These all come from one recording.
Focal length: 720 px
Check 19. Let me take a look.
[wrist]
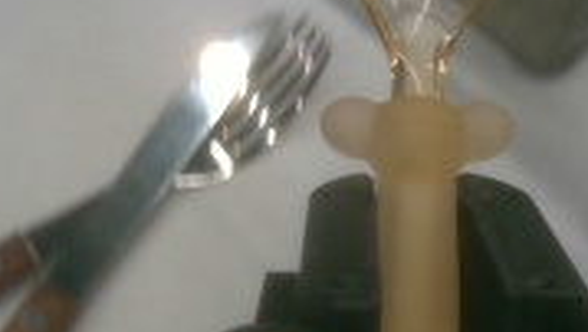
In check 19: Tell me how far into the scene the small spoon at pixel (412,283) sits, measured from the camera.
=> 3.2 in
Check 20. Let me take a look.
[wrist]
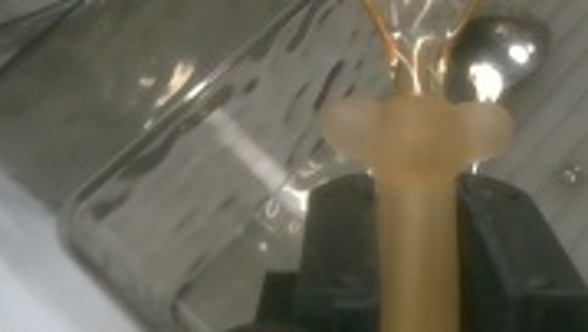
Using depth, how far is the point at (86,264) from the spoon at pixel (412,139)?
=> 4.5 in
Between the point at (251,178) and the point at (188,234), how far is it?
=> 1.2 in
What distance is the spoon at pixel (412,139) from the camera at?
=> 3.2 in
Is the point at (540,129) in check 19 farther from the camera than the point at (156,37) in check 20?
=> no
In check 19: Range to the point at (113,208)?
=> 8.3 in
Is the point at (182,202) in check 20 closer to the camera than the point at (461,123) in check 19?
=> no
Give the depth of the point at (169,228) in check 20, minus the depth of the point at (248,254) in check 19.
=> 2.0 in
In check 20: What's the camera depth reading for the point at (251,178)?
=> 10.2 in
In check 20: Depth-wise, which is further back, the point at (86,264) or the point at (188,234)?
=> the point at (188,234)
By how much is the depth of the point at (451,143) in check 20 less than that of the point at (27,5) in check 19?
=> 6.8 in
